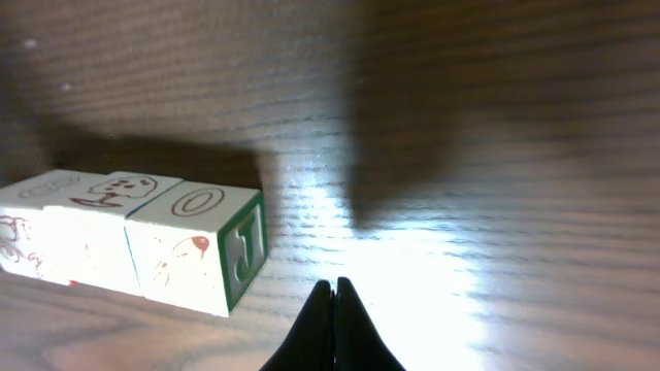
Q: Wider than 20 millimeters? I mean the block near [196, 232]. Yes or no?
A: yes
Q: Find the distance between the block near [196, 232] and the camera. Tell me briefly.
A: Close to 91 millimeters.
